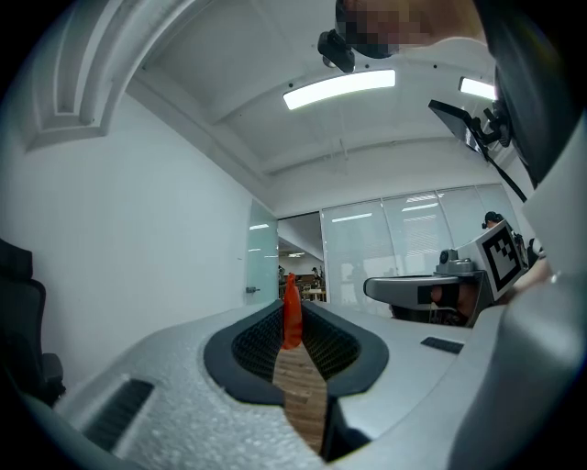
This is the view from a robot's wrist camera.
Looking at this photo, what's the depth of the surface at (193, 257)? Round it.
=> 116 cm
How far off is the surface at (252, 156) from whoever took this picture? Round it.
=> 247 cm
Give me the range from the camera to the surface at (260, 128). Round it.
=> 194 cm
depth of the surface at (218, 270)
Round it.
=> 141 cm
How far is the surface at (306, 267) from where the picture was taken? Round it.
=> 410 cm
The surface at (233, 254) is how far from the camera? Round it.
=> 166 cm
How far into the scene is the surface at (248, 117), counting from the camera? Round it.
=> 172 cm
